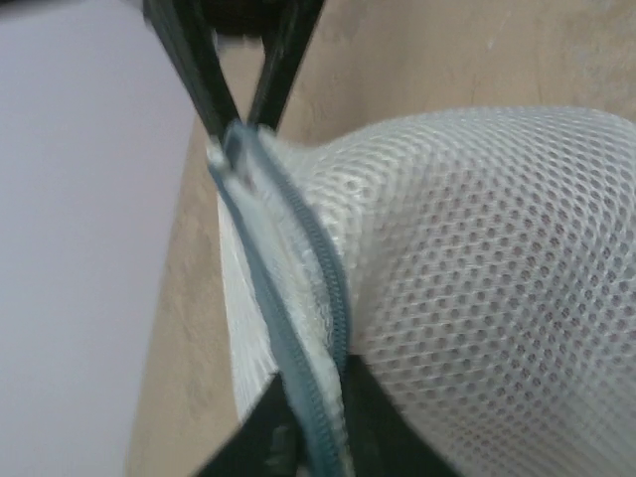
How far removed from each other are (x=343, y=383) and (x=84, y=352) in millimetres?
583

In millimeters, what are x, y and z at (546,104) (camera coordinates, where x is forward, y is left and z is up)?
(256, -151, 90)

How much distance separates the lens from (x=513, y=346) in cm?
9.8

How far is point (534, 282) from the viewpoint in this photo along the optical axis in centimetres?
9.9

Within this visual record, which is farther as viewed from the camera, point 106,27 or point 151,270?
point 106,27

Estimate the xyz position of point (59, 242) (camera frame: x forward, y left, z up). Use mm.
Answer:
(550, 372, -4)

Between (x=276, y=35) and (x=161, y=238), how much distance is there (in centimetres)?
57.4

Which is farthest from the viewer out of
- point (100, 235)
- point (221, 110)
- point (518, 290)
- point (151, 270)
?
point (151, 270)

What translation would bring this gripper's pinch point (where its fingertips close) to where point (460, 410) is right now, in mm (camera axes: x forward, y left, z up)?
(1, -34, -9)

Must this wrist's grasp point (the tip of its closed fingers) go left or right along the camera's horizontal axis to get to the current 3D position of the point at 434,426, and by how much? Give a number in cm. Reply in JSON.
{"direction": "right", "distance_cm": 2.7}

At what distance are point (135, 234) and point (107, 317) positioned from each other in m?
0.140

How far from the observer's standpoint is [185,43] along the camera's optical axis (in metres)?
0.134

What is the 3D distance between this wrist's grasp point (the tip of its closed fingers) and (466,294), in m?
0.041

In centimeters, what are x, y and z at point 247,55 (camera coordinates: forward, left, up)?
(67.5, 12.5, 32.3)

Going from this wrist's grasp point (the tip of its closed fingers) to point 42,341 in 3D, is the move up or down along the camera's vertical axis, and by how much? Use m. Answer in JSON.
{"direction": "down", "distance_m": 0.100}

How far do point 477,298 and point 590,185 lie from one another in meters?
0.048

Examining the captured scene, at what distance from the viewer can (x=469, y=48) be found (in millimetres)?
318

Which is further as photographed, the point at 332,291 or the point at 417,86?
the point at 417,86

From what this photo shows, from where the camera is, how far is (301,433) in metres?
0.066

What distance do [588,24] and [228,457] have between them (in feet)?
1.059

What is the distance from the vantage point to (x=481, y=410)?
98mm

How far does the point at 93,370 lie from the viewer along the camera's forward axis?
542 millimetres

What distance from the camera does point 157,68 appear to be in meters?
0.746

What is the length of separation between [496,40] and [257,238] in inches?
12.06

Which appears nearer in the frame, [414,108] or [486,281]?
[486,281]

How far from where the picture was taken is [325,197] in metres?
0.091

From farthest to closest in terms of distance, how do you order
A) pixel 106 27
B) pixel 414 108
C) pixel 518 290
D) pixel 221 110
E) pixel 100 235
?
1. pixel 106 27
2. pixel 100 235
3. pixel 414 108
4. pixel 221 110
5. pixel 518 290
